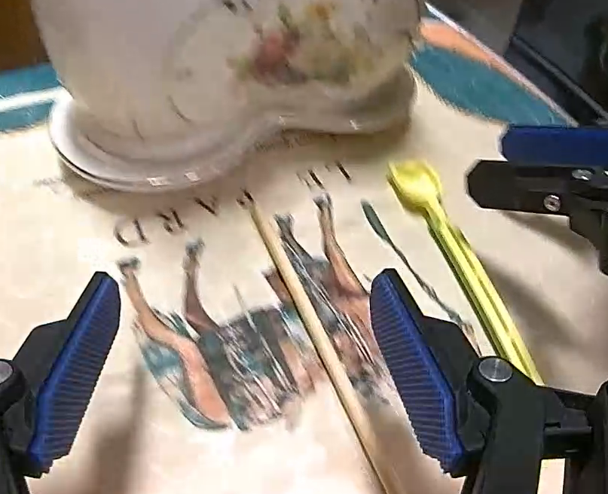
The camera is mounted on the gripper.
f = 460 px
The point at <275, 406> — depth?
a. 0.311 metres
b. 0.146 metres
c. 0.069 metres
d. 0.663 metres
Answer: b
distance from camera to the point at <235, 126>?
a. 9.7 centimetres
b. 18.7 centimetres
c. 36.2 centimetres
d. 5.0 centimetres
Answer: b
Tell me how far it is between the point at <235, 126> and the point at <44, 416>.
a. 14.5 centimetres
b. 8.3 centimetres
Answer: a
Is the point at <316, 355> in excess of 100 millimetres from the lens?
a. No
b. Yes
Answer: b
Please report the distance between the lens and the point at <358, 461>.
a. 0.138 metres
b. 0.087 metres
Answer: a
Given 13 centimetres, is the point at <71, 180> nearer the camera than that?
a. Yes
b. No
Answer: b
